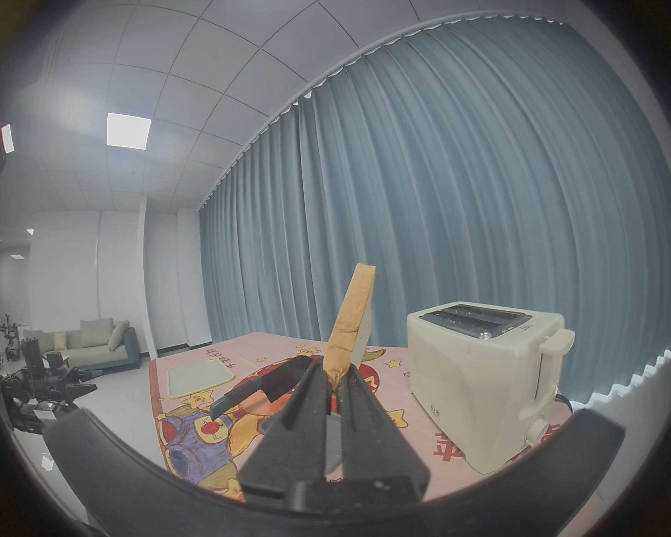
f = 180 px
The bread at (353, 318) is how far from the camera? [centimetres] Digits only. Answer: 9.0
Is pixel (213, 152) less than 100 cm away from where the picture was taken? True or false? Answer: false
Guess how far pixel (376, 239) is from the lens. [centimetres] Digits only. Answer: 107.0
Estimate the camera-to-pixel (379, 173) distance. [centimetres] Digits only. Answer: 101.3
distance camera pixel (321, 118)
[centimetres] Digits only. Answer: 128.2
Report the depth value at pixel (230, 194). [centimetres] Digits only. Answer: 230.2
